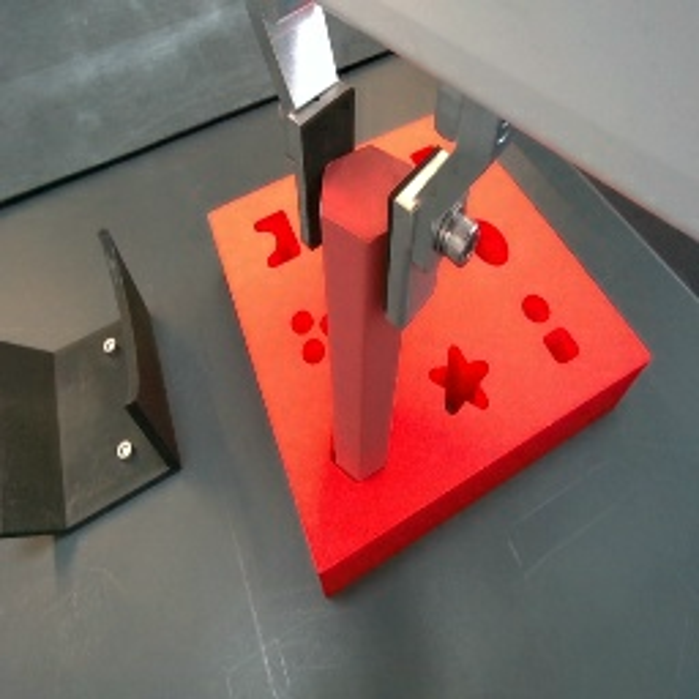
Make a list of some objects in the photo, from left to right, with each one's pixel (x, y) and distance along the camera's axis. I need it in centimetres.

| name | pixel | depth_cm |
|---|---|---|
| black metal bracket | [86, 427] | 30.5 |
| red block with holes | [517, 350] | 26.8 |

